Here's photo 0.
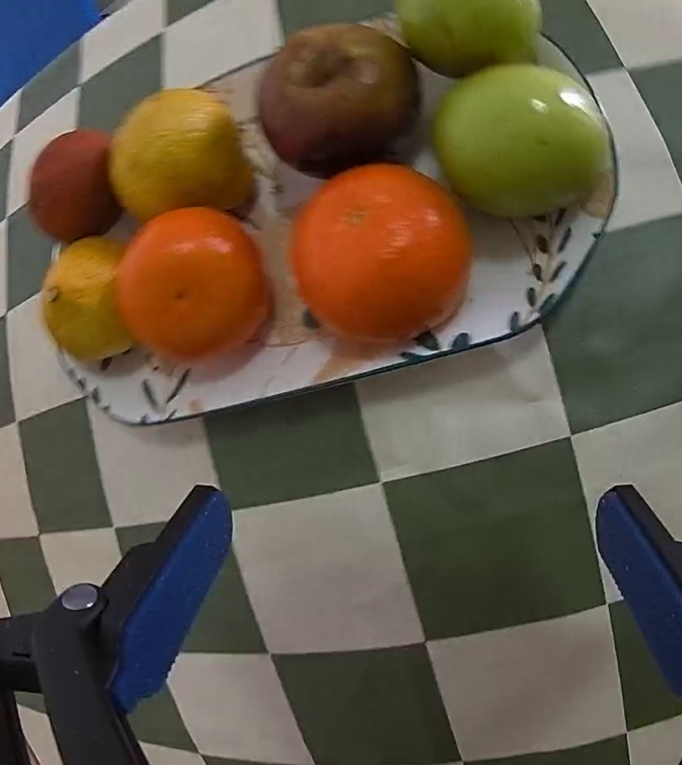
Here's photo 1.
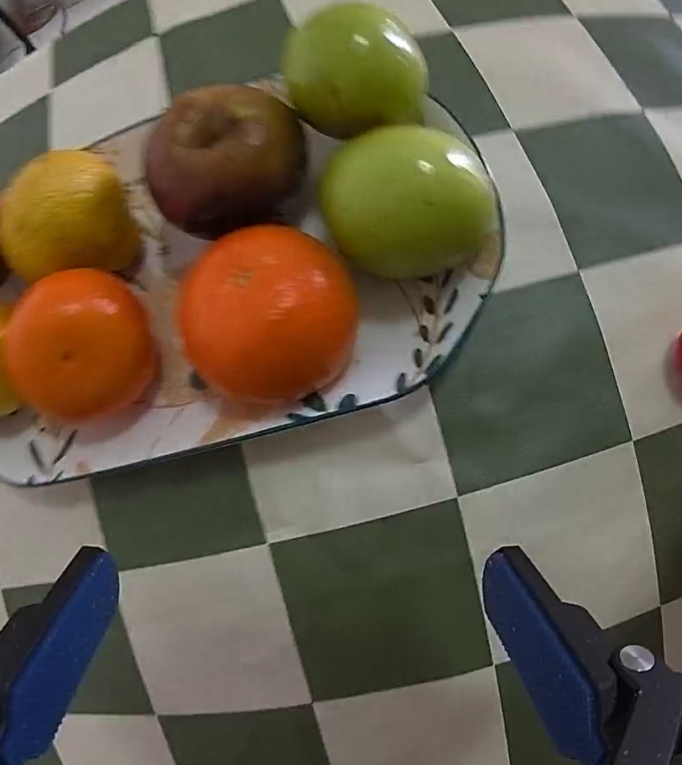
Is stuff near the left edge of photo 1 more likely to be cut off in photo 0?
no

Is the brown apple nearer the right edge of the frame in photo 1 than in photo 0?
no

